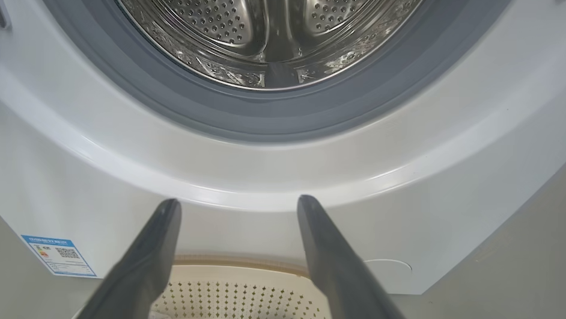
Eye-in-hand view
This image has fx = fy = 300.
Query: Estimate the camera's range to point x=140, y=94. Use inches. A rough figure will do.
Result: 9 in.
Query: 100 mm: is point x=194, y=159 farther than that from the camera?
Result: Yep.
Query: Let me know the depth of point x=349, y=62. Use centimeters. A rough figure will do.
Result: 26 cm.
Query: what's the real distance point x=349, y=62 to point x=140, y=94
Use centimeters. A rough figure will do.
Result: 18 cm.
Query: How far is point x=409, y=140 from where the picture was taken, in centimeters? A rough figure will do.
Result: 29 cm.
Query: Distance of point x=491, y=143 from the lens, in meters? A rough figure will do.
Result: 0.27 m.
